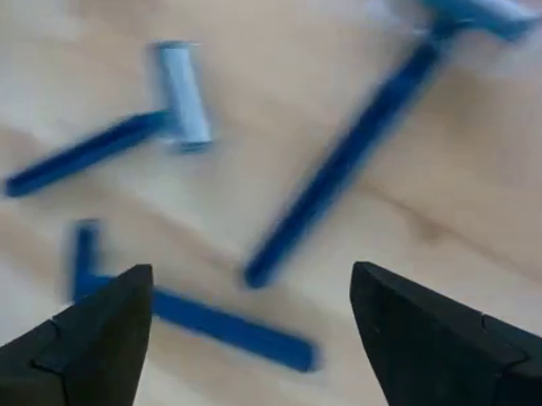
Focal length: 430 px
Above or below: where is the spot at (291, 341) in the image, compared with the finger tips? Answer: In the image, the spot at (291, 341) is below the finger tips.
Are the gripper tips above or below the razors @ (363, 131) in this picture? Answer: The gripper tips appear below the razors @ (363, 131) in the picture.
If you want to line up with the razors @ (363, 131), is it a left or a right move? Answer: right
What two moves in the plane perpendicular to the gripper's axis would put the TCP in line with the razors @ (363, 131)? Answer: Move 1.3 inches right and 1.3 inches up.
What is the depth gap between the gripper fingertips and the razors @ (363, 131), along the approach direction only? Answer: The razors @ (363, 131) is 1.5 inches ahead.
